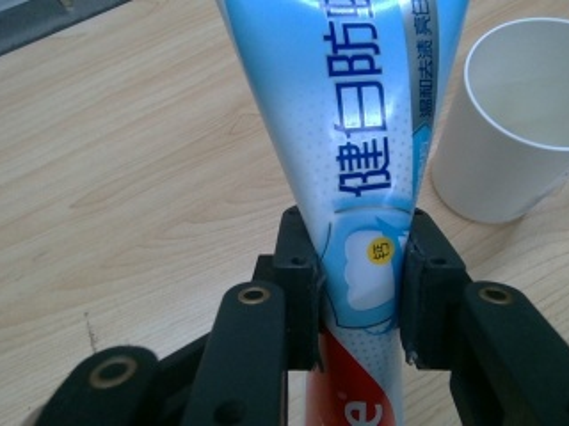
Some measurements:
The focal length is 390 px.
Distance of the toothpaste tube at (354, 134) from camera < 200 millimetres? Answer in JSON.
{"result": true}
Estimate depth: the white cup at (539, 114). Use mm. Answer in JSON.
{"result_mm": 217}
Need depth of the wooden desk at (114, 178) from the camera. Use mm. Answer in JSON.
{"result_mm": 293}
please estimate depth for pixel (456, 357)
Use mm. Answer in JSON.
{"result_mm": 74}
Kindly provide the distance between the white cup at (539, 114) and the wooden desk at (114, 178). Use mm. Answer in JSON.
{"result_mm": 288}
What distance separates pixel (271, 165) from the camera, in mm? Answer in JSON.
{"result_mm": 279}
